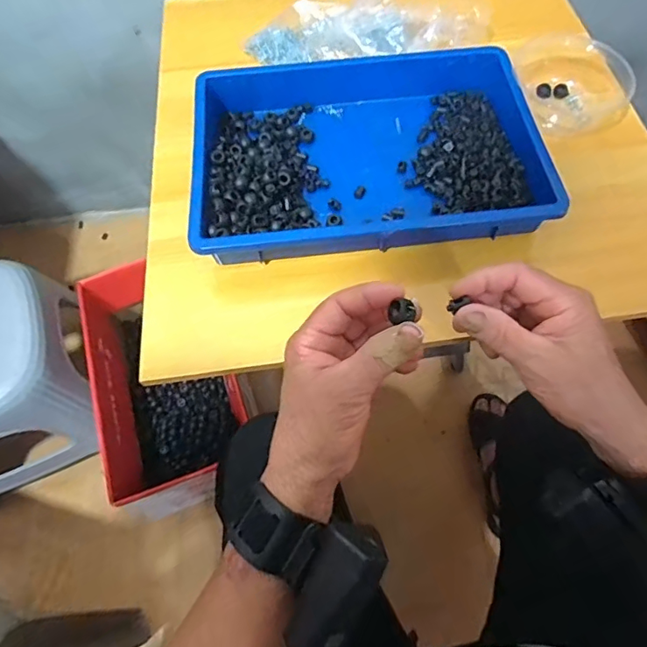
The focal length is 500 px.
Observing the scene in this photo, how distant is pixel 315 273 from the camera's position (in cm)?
59.3

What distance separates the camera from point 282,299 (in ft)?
1.918

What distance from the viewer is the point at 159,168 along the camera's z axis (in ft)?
1.902

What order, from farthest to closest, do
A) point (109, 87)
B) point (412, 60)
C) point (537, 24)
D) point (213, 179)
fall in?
point (109, 87) > point (537, 24) > point (412, 60) > point (213, 179)

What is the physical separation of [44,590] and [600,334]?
3.068ft

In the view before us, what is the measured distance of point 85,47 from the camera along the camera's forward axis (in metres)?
0.763

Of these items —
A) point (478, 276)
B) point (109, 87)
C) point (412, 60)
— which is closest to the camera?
point (478, 276)

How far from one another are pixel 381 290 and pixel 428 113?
14.77 inches

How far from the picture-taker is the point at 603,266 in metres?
0.601

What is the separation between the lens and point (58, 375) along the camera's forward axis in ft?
2.520

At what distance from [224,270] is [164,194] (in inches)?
4.43

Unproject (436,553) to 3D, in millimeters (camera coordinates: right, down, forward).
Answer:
(168, 332, 786)

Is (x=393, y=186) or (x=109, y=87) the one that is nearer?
(x=393, y=186)

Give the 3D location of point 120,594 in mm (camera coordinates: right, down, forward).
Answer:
(-329, 433, 895)

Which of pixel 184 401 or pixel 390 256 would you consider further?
pixel 184 401

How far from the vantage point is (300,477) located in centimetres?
30.9

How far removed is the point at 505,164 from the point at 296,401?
0.372m

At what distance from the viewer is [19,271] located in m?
0.769

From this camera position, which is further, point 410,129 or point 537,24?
point 537,24

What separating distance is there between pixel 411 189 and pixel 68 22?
60.3 centimetres

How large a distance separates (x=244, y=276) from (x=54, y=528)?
68.5 centimetres

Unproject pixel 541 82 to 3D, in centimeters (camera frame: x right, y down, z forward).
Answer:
(27.9, -30.9, 59.7)

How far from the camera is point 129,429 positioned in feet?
2.797
